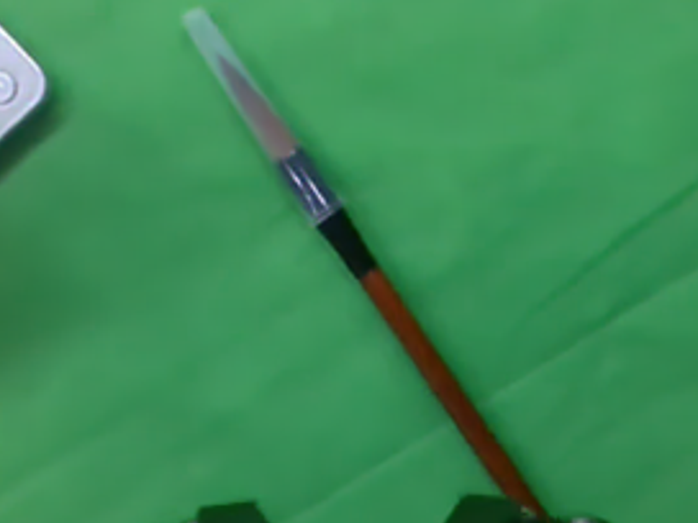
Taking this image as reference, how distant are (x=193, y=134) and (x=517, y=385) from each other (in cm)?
11.9

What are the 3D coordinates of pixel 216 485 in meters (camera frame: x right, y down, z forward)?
(-0.038, 0.065, 0.343)

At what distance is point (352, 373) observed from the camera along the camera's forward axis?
339 mm

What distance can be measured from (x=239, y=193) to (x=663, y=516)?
15.5cm

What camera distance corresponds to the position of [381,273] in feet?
1.090

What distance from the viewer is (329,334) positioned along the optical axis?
338 millimetres

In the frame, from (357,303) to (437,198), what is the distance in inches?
1.51

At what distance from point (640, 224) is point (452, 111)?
0.063m

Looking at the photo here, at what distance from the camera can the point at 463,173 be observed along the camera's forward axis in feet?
1.091

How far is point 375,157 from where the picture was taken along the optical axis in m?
0.333

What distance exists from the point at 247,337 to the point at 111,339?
39 millimetres

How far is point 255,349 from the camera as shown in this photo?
0.339m

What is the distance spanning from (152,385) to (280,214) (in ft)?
0.204

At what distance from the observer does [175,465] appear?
1.124ft

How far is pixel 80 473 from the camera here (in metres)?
0.343

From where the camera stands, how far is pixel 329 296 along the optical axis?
0.337 metres

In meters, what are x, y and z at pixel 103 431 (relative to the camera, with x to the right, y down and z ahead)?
(-0.071, 0.049, 0.342)

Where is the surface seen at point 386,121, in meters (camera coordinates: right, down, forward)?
(0.011, -0.040, 0.332)
